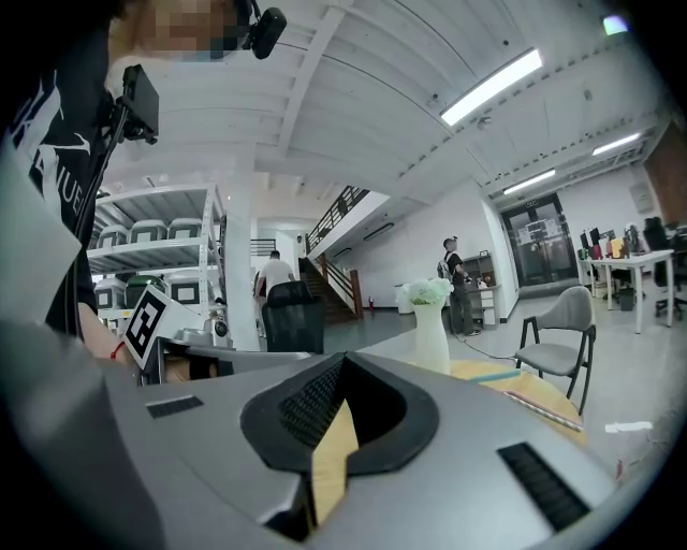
How far away does pixel (353, 284) sit from the point where this was shot?
(A) 425cm
(B) 238cm

A

Checking: how far is pixel (243, 227) from pixel (353, 284)?
(A) 318cm
(B) 155cm

A

pixel (329, 271) further from lens than pixel (382, 215)
(A) No
(B) Yes

B

Camera-to-pixel (384, 235) range?
(A) 479cm
(B) 235cm

A

Depth of pixel (243, 227) from the viewer?
(A) 346cm
(B) 221cm
(C) 141cm
(D) 543cm

C

